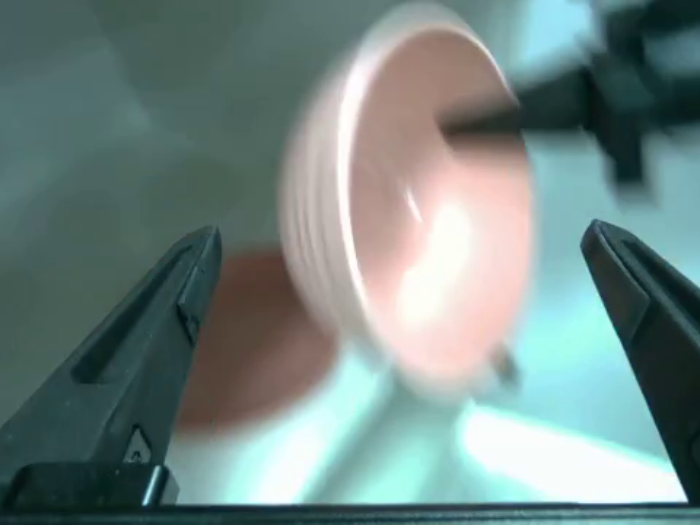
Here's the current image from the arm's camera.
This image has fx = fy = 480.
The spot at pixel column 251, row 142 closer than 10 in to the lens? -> Nope
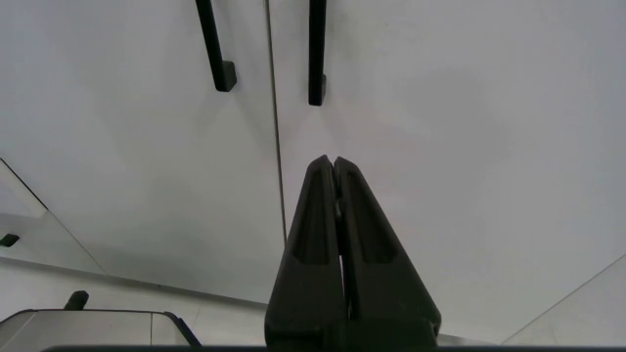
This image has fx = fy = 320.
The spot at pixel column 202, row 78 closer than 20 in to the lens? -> Yep
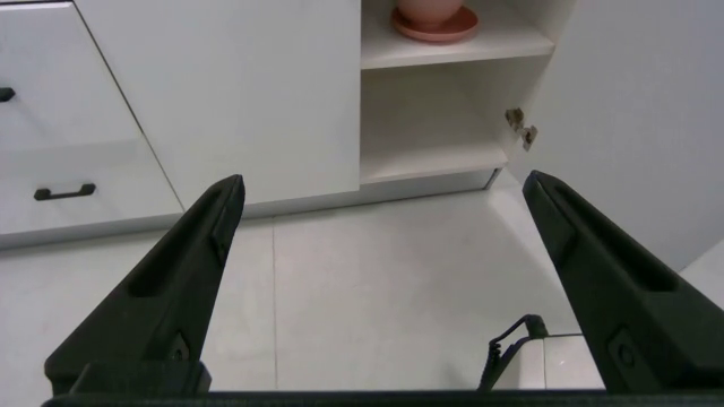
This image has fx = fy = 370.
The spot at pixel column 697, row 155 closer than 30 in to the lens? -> Yep
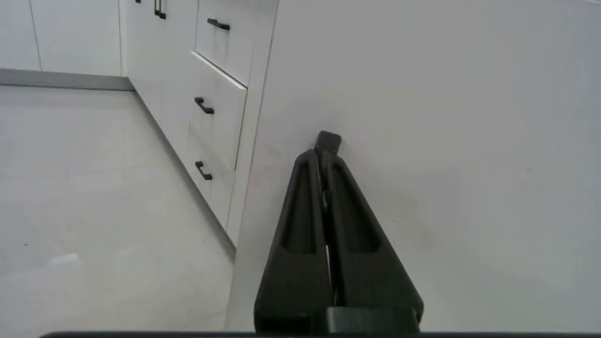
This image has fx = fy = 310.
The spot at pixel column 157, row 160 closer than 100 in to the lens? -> Yep
